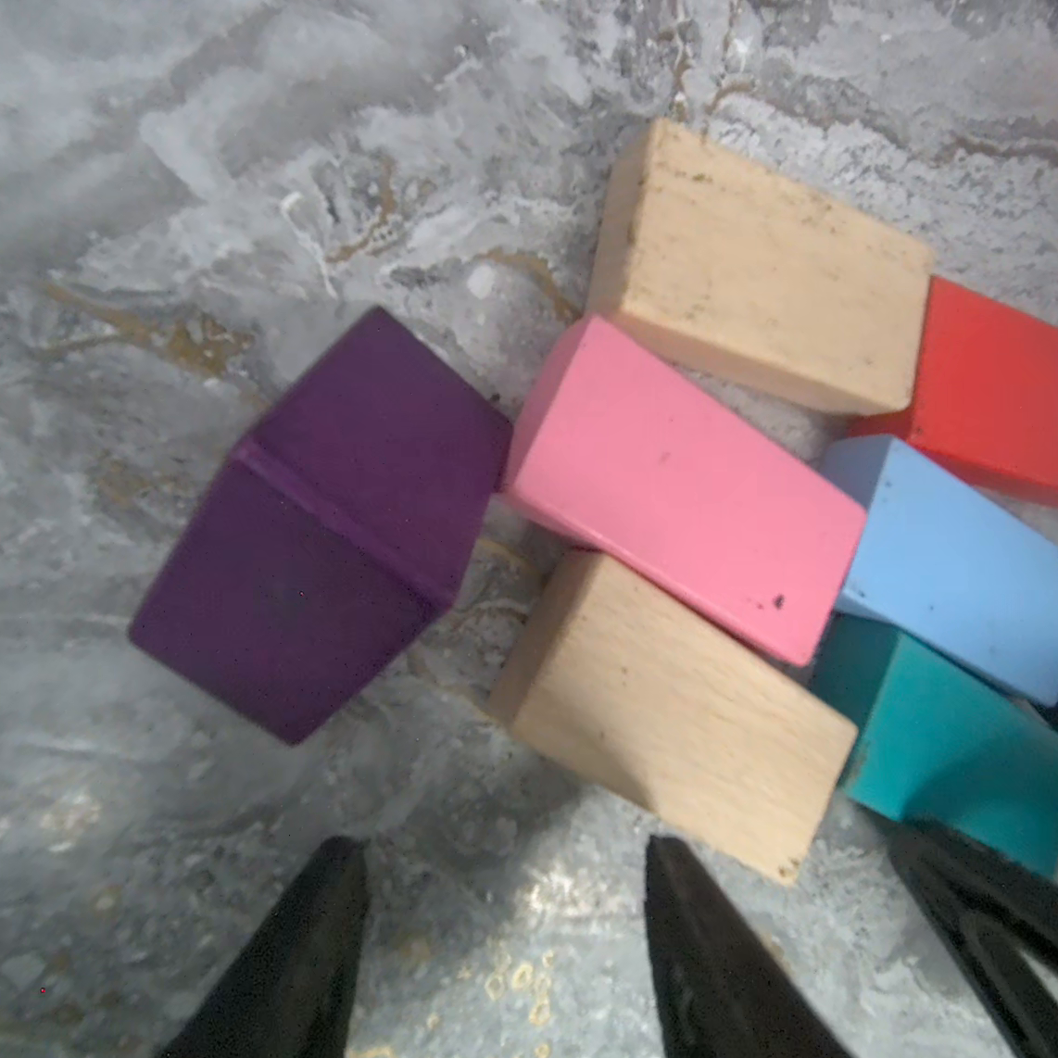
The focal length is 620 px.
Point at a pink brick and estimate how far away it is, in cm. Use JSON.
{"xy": [640, 466], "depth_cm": 9.4}
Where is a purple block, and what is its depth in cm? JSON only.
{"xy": [312, 570], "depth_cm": 7.1}
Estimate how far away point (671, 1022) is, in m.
0.09
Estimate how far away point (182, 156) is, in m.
0.09
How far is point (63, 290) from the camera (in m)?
0.08
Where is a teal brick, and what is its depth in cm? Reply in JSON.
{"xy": [955, 759], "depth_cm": 11.6}
